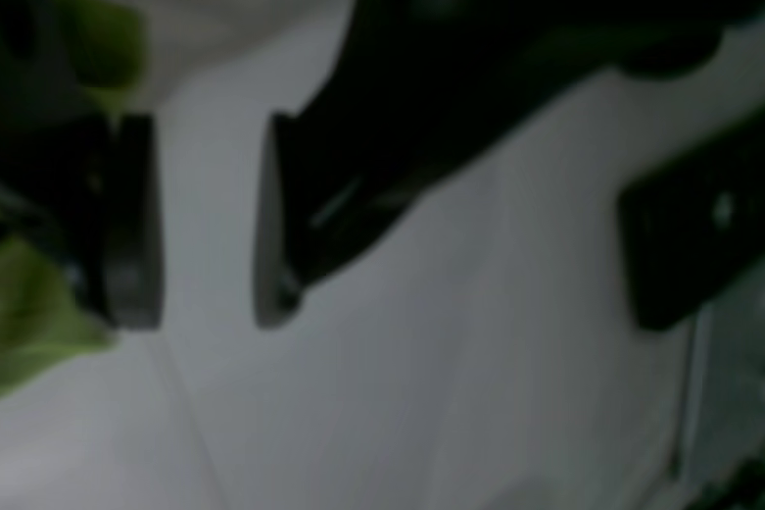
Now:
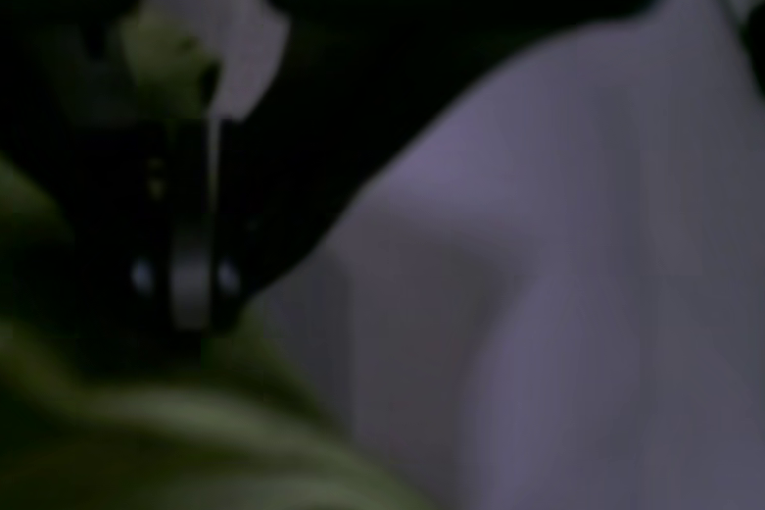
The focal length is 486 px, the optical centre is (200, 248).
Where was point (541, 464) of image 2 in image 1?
[382, 290]
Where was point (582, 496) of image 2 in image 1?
[407, 314]
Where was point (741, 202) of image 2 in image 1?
[584, 153]
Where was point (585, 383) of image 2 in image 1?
[421, 251]
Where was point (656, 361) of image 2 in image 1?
[478, 247]
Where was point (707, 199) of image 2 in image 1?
[549, 148]
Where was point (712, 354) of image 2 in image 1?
[529, 251]
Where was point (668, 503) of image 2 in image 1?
[475, 336]
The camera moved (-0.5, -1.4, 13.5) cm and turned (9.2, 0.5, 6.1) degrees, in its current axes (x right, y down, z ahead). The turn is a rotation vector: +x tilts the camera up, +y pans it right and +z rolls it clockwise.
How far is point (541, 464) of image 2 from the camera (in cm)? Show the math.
Match in image 1: (382, 290)
Lens distortion: too large to triangulate
Depth ≈ 20.7 cm
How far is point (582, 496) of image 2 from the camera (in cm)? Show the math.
Match in image 1: (407, 314)
Lens distortion: too large to triangulate
Depth ≈ 21.7 cm
